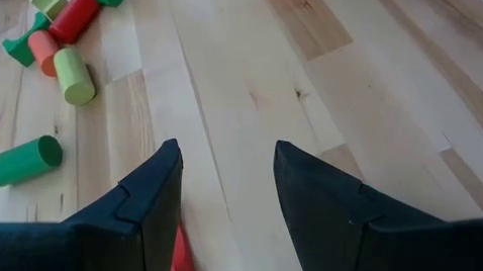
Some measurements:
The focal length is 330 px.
Q: Holding the gripper still, which way must the green cylinder located at <33, 159> be shifted, right or left as the camera sees it, to end up at the gripper?
A: right
Q: If the picture stays fixed, which way must the frame move to put the green cylinder located at <33, 159> in the centre, right or left?
A: left
